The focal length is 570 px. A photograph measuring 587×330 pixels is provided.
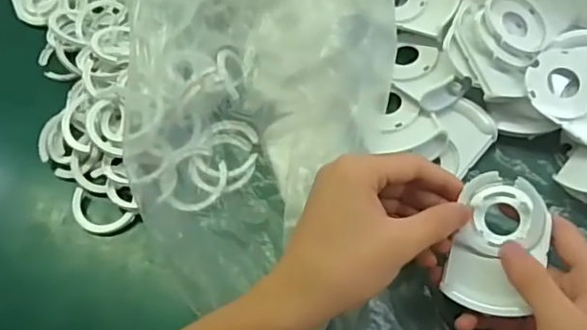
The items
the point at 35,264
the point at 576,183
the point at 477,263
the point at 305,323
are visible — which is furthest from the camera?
the point at 35,264

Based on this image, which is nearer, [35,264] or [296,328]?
[296,328]

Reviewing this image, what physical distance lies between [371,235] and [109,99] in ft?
0.811

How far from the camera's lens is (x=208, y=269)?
1.296 ft

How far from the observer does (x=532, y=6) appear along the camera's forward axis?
0.438 metres

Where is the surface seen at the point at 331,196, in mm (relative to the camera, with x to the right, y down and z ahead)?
(21, 17, 317)

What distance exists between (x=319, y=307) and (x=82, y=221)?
219 mm

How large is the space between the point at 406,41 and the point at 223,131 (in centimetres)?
17.2

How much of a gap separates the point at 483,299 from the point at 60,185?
0.322 meters

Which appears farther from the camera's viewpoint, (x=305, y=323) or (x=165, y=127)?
(x=165, y=127)

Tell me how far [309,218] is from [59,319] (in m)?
0.207

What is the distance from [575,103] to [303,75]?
19.9cm

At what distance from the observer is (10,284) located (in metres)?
0.435

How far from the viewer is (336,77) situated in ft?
1.358

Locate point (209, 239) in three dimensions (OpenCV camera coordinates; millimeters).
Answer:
(-58, 51, 405)

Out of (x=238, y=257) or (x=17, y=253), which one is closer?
(x=238, y=257)

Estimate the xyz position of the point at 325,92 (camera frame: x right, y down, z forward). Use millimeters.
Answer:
(23, -53, 414)

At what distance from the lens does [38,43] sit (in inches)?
21.17

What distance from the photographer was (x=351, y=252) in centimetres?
30.7

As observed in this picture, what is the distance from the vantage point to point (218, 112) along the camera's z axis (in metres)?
0.454

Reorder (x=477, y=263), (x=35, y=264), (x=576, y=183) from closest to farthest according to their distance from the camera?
(x=477, y=263) < (x=576, y=183) < (x=35, y=264)

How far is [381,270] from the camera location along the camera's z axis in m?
0.311

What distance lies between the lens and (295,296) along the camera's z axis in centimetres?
30.3
